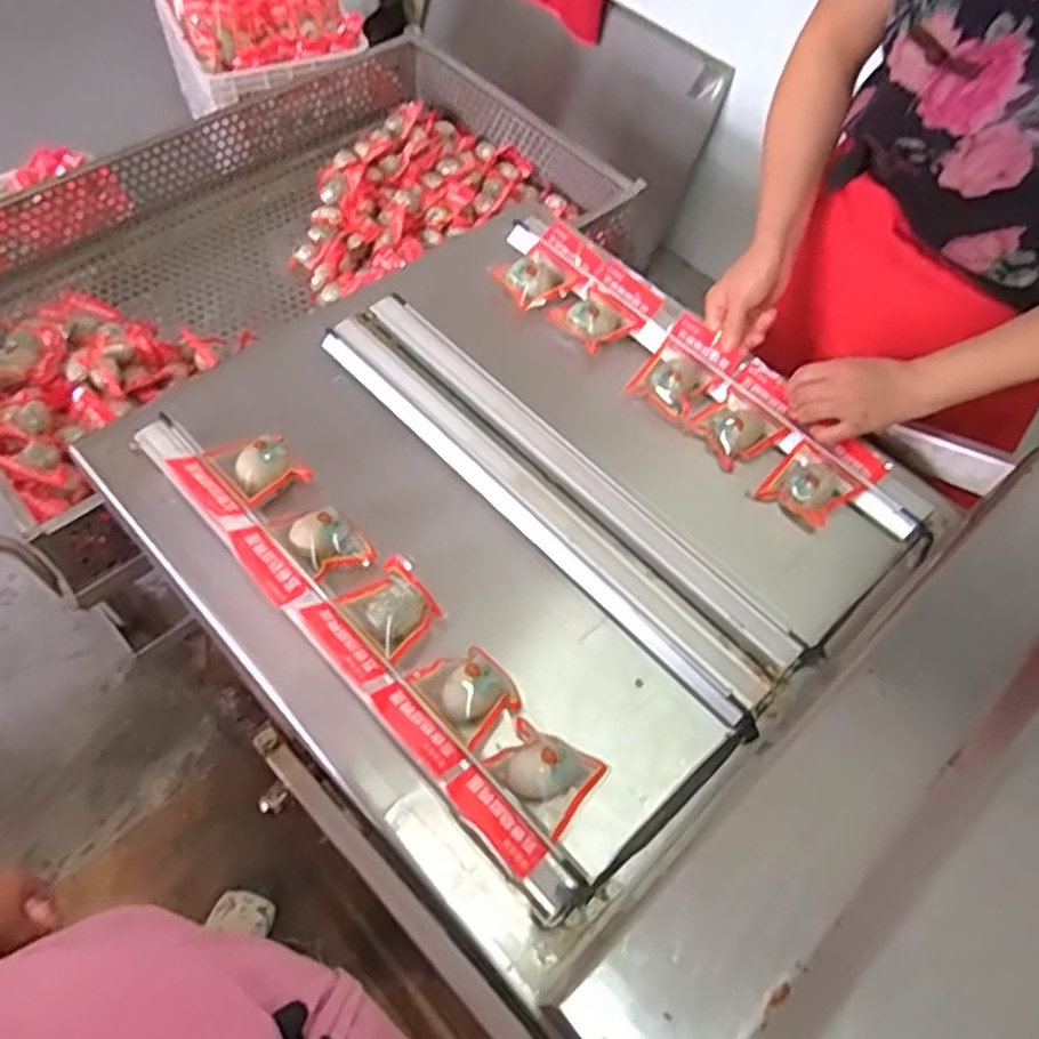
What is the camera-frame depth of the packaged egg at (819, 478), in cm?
88.8
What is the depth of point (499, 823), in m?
0.646
